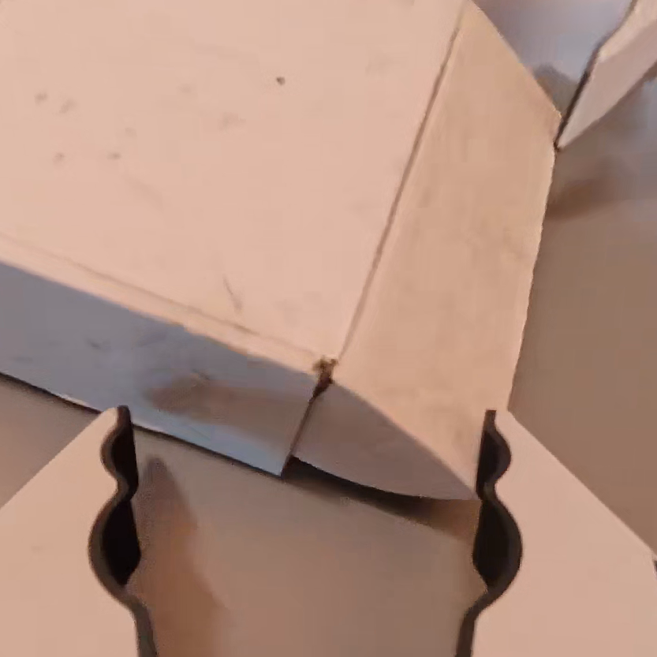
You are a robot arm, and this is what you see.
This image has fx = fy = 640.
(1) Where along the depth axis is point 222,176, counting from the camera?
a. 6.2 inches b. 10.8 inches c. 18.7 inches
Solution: a. 6.2 inches
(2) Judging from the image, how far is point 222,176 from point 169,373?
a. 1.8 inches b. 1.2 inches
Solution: a. 1.8 inches
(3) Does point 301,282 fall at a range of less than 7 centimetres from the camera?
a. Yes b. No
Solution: b. No
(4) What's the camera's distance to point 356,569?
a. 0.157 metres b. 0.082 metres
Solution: a. 0.157 metres
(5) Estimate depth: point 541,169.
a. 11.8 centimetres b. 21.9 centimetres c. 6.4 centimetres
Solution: b. 21.9 centimetres
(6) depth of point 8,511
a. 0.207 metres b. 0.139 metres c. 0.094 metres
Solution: c. 0.094 metres
